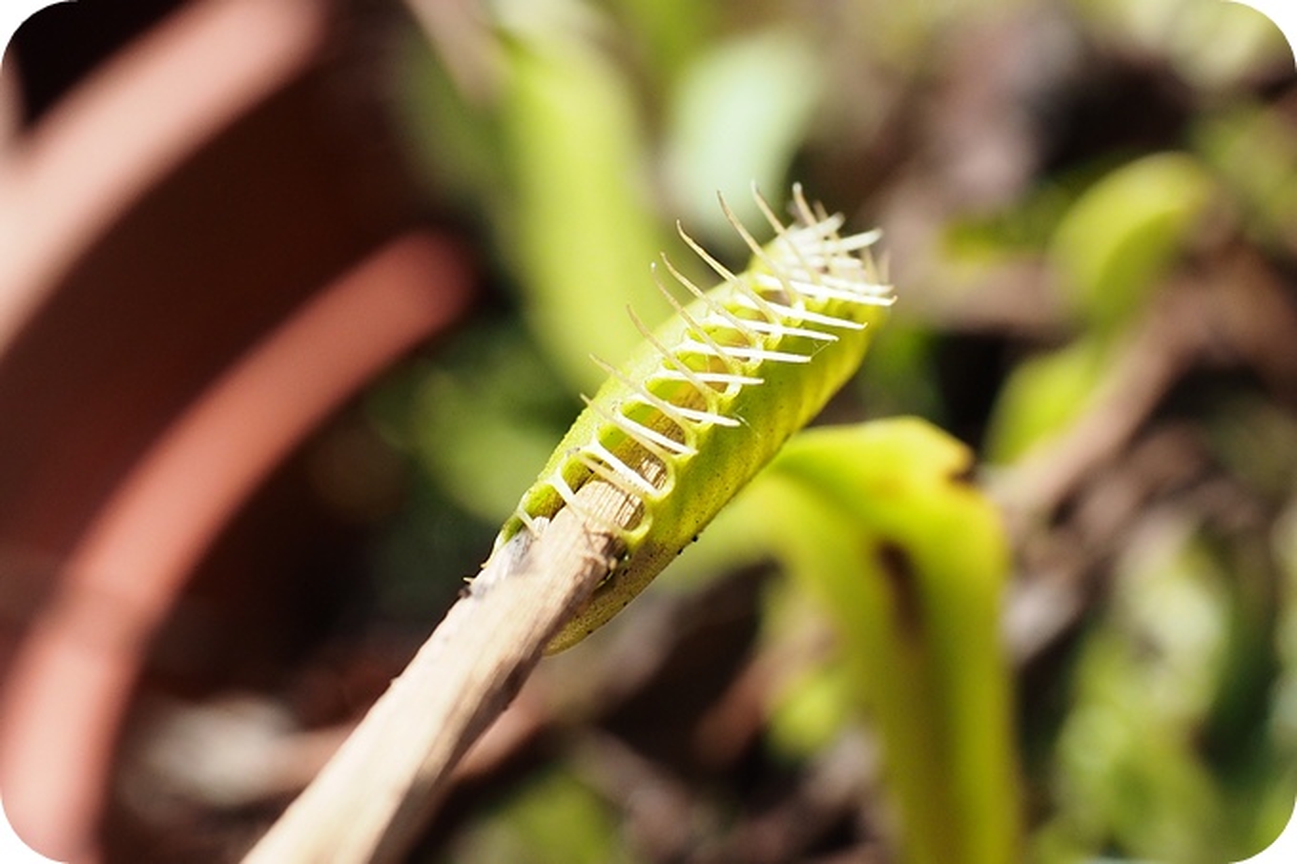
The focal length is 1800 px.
The venus flytrap trap vs the surface at [824, 575]: is the first one nearer the camera? Return a boolean.
=> true
I need to know if the white spiky tooth at [744, 353] is closer than 170 mm to the camera. Return a boolean.
=> true
Could you work out the distance between the white spiky tooth at [744, 353] and the venus flytrap trap at [710, 397]?
=> 3 mm
which one is more distant the surface at [517, 634] or the surface at [947, 500]
=> the surface at [947, 500]
Say the depth of the surface at [926, 721].
=> 103 mm
what is distance between the surface at [947, 500] and the surface at [517, 634]
=> 36 mm
Report the point-to-point distance between the surface at [824, 575] and the surface at [926, 721].
=> 10 mm
